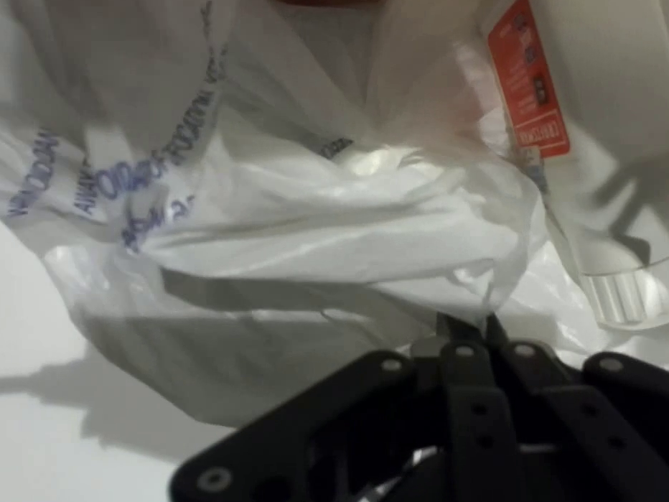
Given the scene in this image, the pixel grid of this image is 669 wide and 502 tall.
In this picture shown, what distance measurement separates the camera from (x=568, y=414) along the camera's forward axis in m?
0.093

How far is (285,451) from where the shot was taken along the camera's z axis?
93 millimetres

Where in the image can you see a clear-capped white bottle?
[615,95]

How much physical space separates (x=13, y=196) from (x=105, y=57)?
0.158ft

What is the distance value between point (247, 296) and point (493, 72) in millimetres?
112

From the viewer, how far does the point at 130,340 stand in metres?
0.166

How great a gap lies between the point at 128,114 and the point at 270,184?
1.72 inches

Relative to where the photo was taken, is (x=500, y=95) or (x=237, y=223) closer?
(x=237, y=223)

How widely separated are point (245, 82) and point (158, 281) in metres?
0.066

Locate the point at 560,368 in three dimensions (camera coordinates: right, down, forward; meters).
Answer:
(0.052, 0.027, 0.118)

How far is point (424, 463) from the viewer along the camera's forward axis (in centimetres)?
9.2

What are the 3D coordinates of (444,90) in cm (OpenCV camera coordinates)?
(3.8, -5.6, 18.0)

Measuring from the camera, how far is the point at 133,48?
0.153 m

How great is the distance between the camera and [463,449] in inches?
3.34

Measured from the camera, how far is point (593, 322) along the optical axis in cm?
16.4

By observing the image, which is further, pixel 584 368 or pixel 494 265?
pixel 494 265

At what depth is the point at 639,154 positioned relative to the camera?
0.444 feet

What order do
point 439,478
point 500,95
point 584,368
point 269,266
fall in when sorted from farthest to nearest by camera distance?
1. point 500,95
2. point 269,266
3. point 584,368
4. point 439,478
